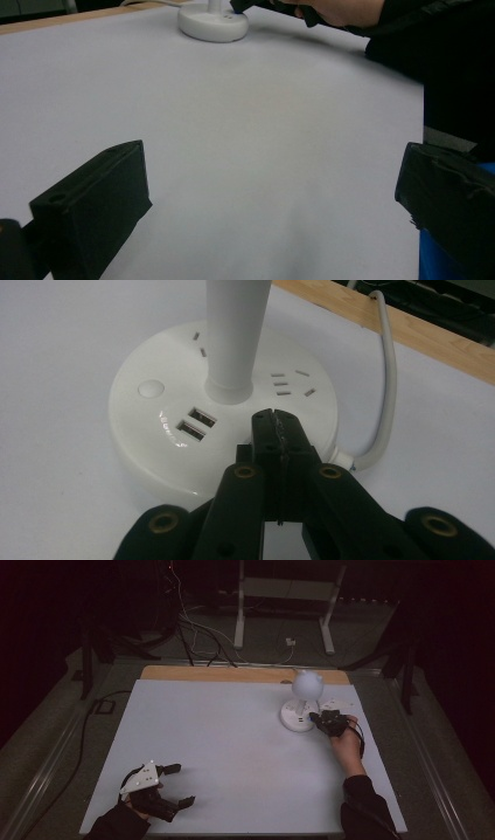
Measured in 3D, the distance from the stem at (236, 337) to the round button at (150, 388) is 2.3 inches.
Measured in 3D, the distance from the point at (166, 448) to the point at (123, 335) is 4.8 inches.
A string stretched from the point at (374, 320) to the point at (407, 469) would measure 7.4 inches.
From the point at (42, 504) to the point at (87, 347) it is 4.3 inches.
The round button at (150, 388) lies at roughly 4.9 inches from the camera.
